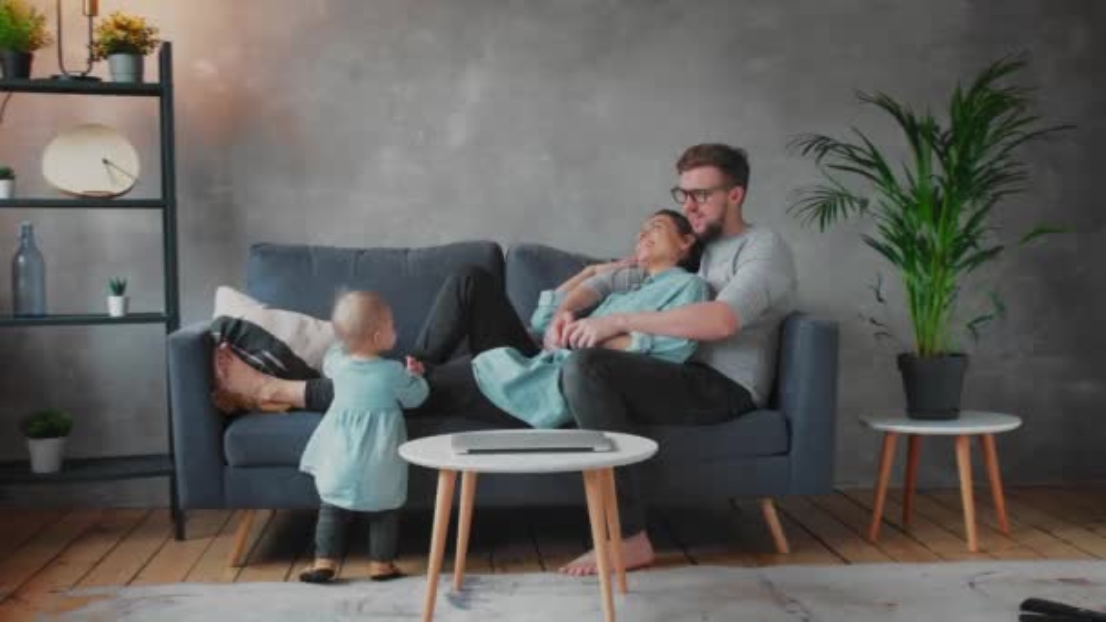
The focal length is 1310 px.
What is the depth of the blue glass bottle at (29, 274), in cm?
378.9
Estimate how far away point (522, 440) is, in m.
2.686
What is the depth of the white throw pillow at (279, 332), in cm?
360.9
